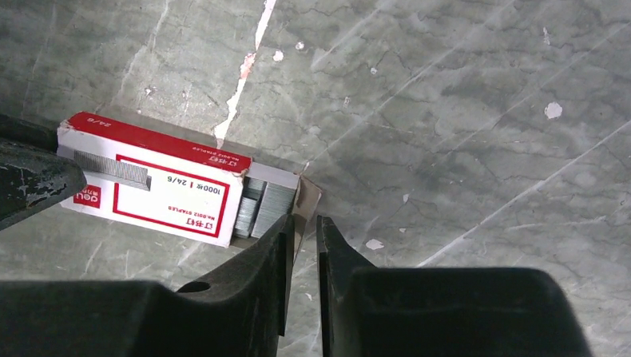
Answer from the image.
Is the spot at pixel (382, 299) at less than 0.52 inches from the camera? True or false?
false

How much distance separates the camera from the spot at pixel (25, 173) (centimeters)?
10.6 centimeters

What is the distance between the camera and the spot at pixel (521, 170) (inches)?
5.9 inches

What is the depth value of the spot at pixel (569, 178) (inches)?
6.0 inches

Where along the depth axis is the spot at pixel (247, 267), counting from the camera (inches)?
3.5 inches

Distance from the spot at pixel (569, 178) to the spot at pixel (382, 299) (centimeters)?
16.2 centimeters

